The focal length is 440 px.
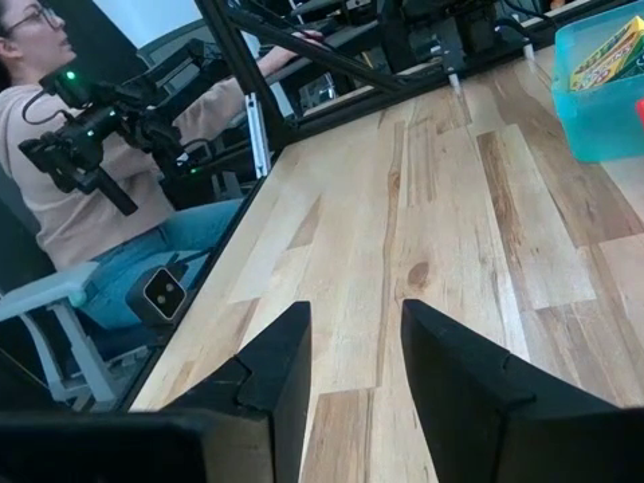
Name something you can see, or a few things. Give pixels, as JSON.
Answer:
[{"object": "seated person", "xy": [42, 201]}]

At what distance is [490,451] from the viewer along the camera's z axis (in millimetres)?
62

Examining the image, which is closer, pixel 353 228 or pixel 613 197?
pixel 613 197

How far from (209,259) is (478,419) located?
0.49m

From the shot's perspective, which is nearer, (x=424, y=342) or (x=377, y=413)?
(x=424, y=342)

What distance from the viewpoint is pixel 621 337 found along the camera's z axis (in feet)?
0.76

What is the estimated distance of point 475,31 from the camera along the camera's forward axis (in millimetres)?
640

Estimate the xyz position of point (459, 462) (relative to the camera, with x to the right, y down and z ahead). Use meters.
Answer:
(0.023, 0.037, 0.073)

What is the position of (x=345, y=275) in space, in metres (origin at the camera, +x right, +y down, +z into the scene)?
(0.021, 0.030, 0.383)

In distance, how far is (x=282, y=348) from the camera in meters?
0.08

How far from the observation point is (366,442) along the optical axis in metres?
0.25

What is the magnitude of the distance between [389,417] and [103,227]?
782 millimetres

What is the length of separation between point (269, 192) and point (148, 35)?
235.8 cm

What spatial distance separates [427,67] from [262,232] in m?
0.42

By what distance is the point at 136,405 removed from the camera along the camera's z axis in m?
0.36

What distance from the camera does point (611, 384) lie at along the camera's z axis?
21.4 cm

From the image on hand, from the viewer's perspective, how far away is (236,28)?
0.70 m

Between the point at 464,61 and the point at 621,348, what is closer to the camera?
the point at 621,348
